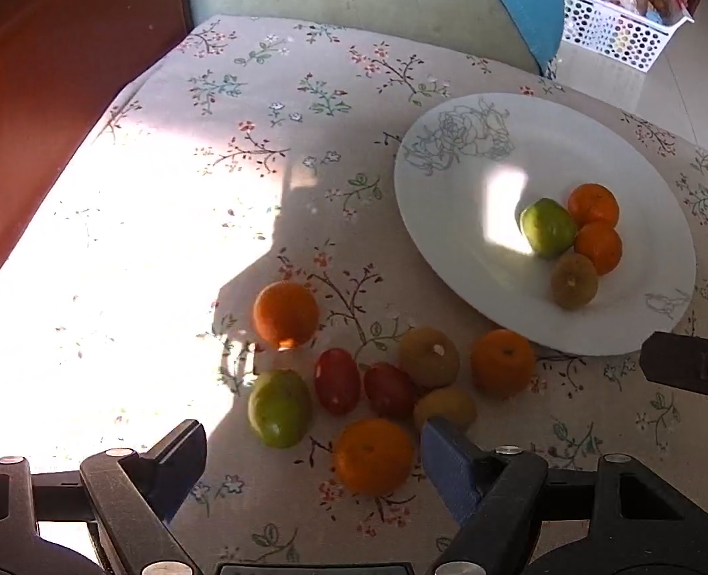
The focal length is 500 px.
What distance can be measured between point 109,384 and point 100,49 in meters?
0.24

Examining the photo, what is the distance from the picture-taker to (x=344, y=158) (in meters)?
0.31

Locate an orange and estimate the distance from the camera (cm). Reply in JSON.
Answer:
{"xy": [374, 455], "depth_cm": 19.3}

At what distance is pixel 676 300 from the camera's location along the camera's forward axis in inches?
10.09

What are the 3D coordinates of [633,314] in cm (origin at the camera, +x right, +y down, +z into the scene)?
(15.9, 1.4, 25.2)

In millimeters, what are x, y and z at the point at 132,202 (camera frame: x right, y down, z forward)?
(-135, -54, 284)

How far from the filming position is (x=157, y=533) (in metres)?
0.07

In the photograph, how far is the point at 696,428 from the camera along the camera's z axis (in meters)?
0.23

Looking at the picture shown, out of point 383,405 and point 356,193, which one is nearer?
point 383,405

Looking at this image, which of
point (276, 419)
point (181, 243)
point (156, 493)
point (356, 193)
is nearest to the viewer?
point (156, 493)

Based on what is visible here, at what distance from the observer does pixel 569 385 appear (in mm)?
240

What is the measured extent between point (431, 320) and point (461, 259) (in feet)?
0.12

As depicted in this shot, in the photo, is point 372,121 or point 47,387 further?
point 372,121

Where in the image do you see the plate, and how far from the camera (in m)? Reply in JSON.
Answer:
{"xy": [455, 219], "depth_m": 0.282}

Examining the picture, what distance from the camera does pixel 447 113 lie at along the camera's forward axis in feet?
1.05

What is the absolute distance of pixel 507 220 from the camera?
0.950ft

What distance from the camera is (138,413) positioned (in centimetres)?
21.6

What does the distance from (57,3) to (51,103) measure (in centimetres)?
6.8

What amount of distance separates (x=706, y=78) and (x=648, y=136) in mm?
1282

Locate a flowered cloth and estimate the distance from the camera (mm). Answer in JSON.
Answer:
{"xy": [246, 127], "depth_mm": 319}
